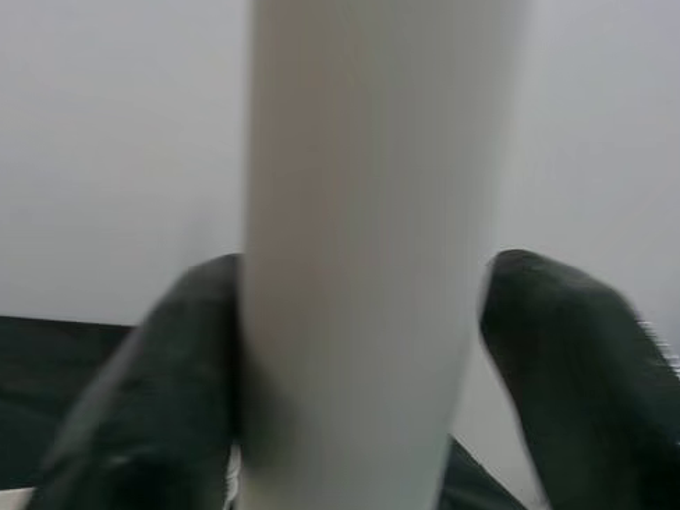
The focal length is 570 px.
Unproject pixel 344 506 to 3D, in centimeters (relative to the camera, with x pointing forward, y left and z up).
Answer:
(8.1, -0.1, -3.6)

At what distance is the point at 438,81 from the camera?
6.1 cm

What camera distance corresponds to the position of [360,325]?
0.07 m

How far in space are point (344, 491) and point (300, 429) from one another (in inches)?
0.46

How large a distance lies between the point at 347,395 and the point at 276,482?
0.02m

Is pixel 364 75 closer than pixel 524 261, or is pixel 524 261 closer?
pixel 364 75

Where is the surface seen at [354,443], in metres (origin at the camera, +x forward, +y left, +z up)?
(0.077, -0.002, -0.025)

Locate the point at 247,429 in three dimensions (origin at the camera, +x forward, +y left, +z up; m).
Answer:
(0.079, 0.013, -0.024)

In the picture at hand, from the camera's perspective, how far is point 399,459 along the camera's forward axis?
7.9 centimetres

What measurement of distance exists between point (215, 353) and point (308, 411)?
1.5 cm

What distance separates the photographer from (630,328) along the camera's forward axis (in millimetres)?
69

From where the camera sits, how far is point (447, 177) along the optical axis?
0.212 ft

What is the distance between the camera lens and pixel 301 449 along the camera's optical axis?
0.254ft

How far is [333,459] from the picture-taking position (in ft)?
0.26

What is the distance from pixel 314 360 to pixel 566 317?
3.2cm

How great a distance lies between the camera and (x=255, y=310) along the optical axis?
74 mm

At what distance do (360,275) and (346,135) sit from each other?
17 millimetres

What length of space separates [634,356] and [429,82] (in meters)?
0.04

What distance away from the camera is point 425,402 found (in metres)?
0.08
